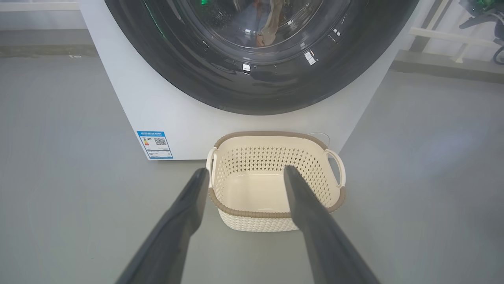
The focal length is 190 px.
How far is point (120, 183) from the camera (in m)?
0.51
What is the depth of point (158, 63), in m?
0.33
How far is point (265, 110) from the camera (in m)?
0.39
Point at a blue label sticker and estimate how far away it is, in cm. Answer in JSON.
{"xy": [152, 138], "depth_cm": 48.8}
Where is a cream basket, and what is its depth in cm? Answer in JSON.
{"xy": [251, 155], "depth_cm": 52.6}
